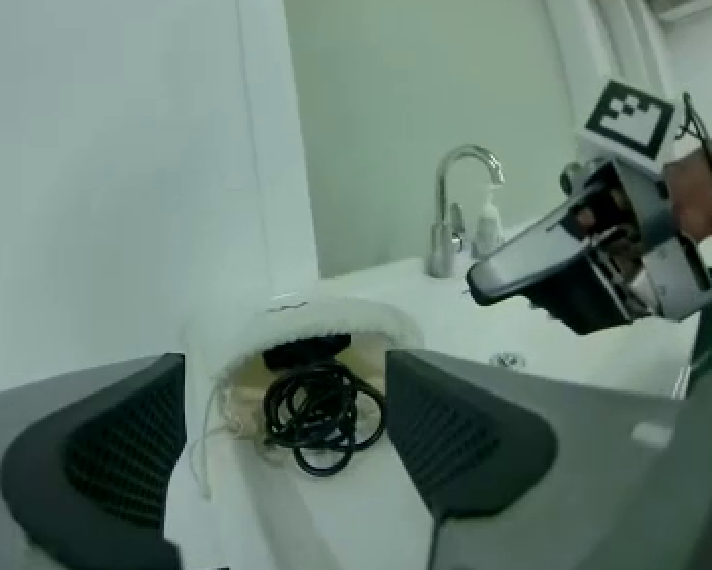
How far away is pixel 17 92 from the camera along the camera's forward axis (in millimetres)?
248

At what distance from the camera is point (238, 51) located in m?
0.42

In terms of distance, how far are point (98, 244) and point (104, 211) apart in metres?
0.06

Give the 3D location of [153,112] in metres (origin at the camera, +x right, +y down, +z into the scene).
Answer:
(-0.331, -0.276, 0.377)

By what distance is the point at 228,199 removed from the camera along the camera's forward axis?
472mm

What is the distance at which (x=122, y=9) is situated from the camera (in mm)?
296

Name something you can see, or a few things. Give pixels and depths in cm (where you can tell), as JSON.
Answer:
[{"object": "shiny tap", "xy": [445, 250], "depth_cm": 64.8}, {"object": "black cord", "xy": [323, 418]}, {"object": "cream bag", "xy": [299, 315]}]

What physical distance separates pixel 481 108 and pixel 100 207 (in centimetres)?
116.1

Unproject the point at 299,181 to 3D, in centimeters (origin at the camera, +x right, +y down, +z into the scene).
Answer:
(-10.0, -18.6, 52.5)

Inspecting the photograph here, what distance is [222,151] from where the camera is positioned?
1.472 ft

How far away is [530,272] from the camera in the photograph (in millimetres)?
171

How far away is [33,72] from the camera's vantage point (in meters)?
0.25

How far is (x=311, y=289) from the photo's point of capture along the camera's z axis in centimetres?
57.3

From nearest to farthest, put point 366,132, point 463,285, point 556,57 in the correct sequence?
point 463,285 → point 366,132 → point 556,57

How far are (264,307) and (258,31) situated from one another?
52.6 centimetres

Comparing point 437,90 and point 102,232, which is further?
point 437,90

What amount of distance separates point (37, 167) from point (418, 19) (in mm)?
1130

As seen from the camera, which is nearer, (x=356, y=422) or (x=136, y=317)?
(x=356, y=422)
